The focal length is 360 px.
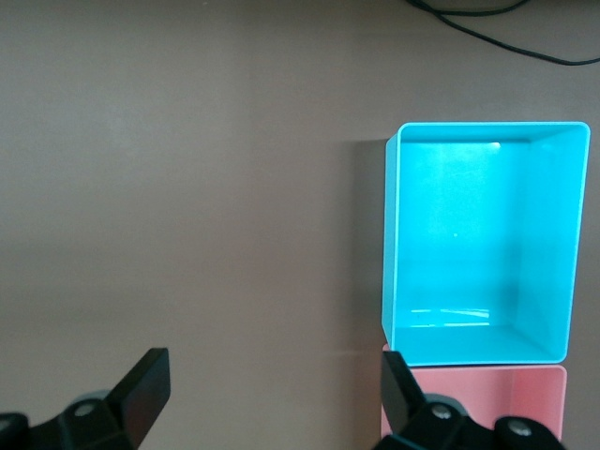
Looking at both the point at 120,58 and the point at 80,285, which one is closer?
the point at 120,58

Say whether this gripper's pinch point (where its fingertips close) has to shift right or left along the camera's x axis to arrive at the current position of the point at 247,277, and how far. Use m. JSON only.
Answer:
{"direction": "left", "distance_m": 0.074}

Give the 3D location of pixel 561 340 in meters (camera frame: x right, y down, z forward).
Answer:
(0.351, 0.155, 0.488)

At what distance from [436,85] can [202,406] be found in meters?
0.62

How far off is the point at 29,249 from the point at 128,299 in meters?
0.17

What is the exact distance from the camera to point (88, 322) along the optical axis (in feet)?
1.88

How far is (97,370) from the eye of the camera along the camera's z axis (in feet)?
1.92

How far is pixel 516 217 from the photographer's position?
0.56 meters

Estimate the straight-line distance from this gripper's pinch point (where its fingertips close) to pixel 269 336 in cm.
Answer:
43.5

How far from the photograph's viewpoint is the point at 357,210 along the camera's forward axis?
55.3 cm

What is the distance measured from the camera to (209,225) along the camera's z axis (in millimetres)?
553

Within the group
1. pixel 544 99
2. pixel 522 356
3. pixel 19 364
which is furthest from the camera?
pixel 19 364

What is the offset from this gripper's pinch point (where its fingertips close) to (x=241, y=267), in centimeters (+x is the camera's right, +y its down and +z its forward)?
(-8.4, 0.4, 40.0)

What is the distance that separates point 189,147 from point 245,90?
0.12 meters

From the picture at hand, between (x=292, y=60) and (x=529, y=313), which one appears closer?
(x=292, y=60)

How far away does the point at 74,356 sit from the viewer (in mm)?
582

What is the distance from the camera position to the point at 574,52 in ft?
1.71

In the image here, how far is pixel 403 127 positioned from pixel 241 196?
25.1cm

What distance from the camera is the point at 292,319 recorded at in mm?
578

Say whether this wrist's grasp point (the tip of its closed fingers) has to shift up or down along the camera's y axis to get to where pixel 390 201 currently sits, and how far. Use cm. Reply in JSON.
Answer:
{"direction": "up", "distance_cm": 9.5}

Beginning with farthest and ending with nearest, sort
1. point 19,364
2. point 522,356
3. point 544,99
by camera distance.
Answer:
point 19,364 → point 544,99 → point 522,356

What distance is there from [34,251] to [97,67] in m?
0.30

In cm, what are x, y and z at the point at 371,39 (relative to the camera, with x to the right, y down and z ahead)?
(9.9, -26.7, 51.5)

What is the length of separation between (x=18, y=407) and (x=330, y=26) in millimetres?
777

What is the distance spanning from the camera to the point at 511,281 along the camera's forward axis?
0.57 metres

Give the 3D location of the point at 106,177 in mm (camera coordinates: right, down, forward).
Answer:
(-293, -73, 540)

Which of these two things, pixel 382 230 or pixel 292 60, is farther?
pixel 382 230
